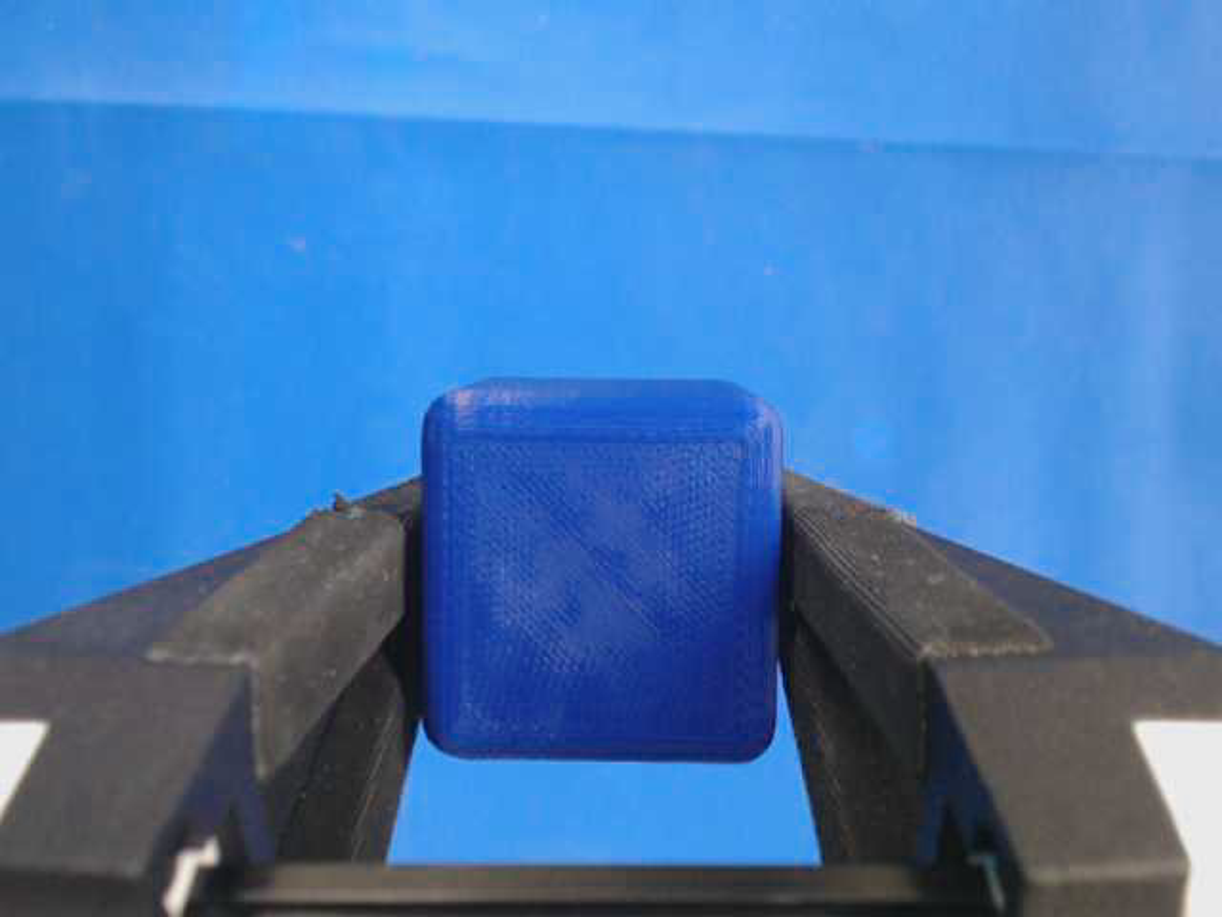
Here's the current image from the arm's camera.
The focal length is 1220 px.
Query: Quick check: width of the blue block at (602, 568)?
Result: It measures about 38 millimeters.
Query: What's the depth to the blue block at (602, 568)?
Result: About 130 millimeters from the camera.
